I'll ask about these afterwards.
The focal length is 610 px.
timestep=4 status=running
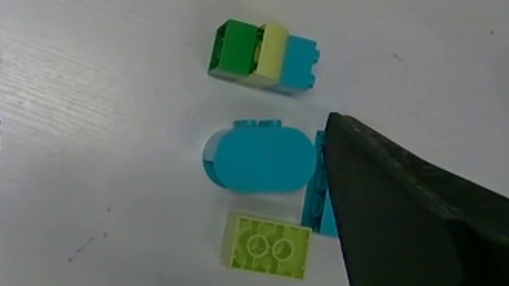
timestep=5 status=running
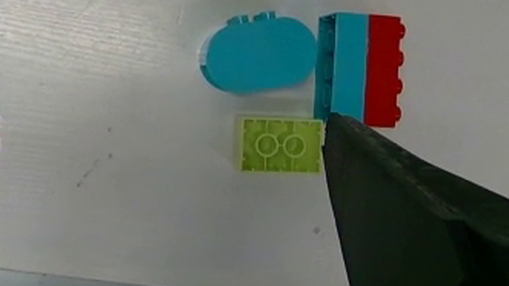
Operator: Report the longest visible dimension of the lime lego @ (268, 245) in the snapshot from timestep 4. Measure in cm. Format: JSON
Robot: {"estimate_cm": 5.1}
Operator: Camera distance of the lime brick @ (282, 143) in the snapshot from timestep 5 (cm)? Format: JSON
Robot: {"estimate_cm": 34.5}
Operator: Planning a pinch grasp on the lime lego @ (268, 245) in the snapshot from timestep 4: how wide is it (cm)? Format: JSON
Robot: {"estimate_cm": 3.1}
